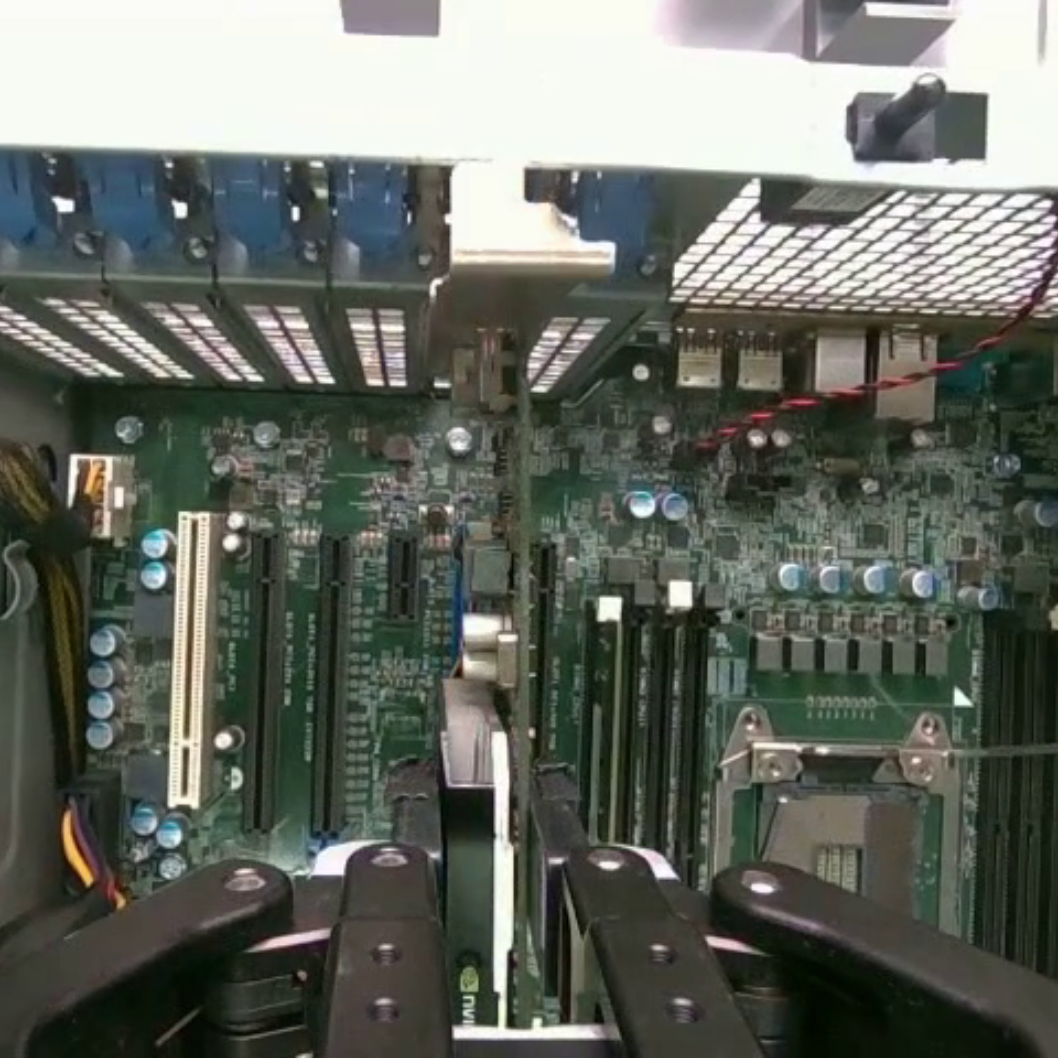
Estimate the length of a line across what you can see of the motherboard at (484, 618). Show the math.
Physical size ≈ 29.2 cm
Edge pixels: (92, 596), (1047, 650)
Size in pixels = √((1047 - 92)² + (650 - 596)²) = 957 px
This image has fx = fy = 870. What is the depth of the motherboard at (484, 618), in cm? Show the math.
Depth = focal length × physical size / size in pixels = 870 × 29.2 / 957 = 26.5 cm
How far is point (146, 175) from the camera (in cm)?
14.1
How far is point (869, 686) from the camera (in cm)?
26.5
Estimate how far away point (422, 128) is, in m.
0.12
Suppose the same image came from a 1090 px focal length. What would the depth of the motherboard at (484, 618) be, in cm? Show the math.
Depth = focal length × physical size / size in pixels = 1090 × 29.2 / 957 = 33.3 cm
